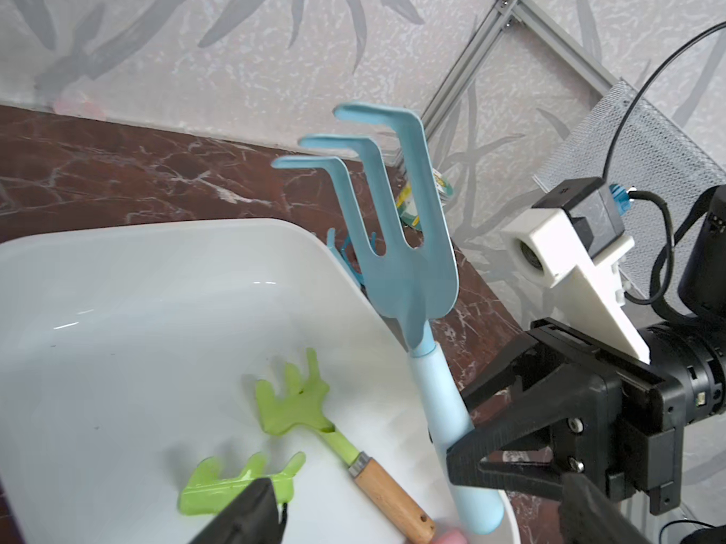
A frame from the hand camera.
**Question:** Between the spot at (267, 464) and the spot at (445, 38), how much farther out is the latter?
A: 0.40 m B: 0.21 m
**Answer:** A

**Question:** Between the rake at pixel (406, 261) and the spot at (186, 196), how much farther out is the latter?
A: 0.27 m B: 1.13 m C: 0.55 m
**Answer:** A

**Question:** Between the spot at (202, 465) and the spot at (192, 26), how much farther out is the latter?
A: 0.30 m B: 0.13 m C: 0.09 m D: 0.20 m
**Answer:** D

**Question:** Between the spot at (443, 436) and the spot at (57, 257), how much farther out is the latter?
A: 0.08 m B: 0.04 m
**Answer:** A

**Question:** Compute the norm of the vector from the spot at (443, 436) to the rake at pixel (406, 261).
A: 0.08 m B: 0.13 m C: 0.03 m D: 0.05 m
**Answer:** A

